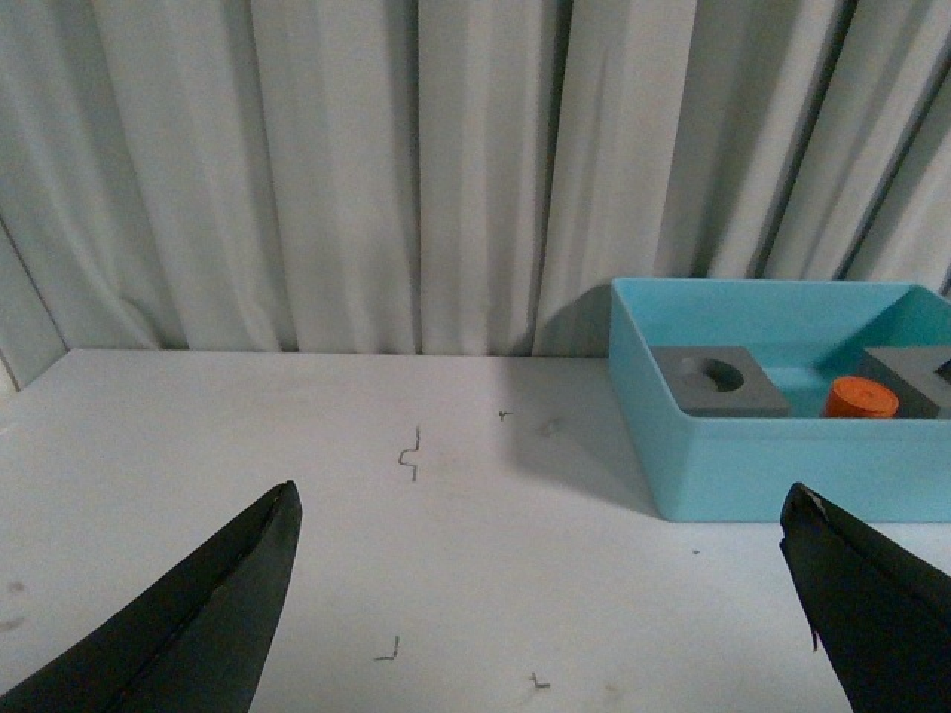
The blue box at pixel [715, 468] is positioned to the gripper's right.
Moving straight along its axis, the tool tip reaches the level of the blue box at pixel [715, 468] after 243 mm.
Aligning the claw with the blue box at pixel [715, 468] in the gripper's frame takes 159 mm to the right and 199 mm down.
